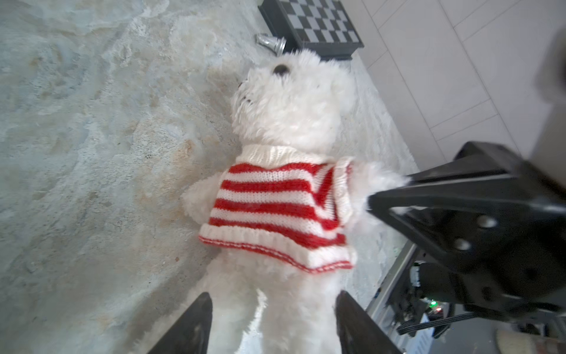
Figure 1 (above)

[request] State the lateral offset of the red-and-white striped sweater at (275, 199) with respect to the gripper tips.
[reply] Right: 0.003m.
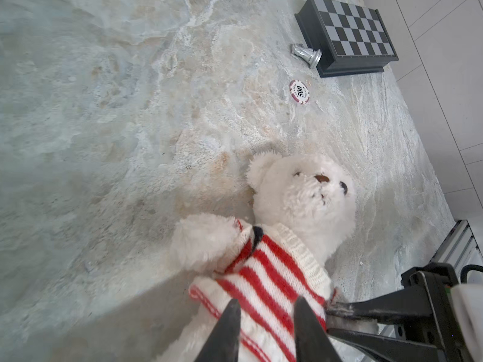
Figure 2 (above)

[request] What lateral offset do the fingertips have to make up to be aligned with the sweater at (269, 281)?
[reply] Right: 0.004m.
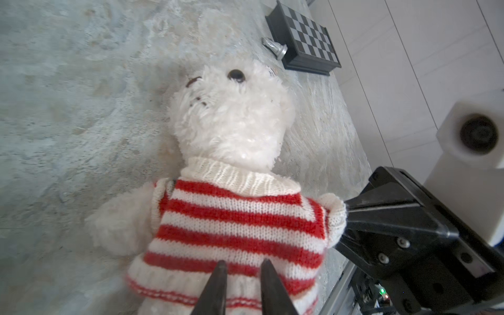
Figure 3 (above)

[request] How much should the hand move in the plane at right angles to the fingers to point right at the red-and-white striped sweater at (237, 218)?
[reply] Left: 0.003m; up: 0.008m.
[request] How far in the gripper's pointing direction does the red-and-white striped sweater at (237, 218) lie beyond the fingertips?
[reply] Approximately 0.028m.
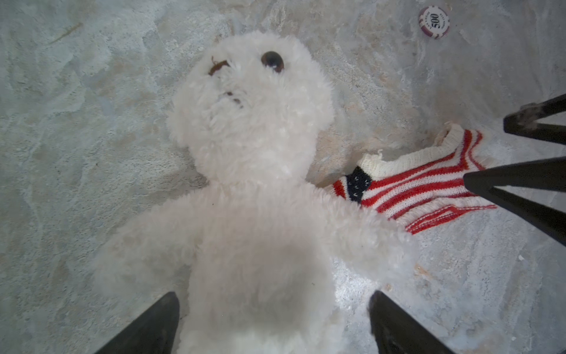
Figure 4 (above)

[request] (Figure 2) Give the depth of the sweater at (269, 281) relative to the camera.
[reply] Approximately 0.156m.
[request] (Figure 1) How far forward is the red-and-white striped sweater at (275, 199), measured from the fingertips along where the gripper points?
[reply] Approximately 0.068m.
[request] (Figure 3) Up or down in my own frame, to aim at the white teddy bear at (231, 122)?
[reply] Up.
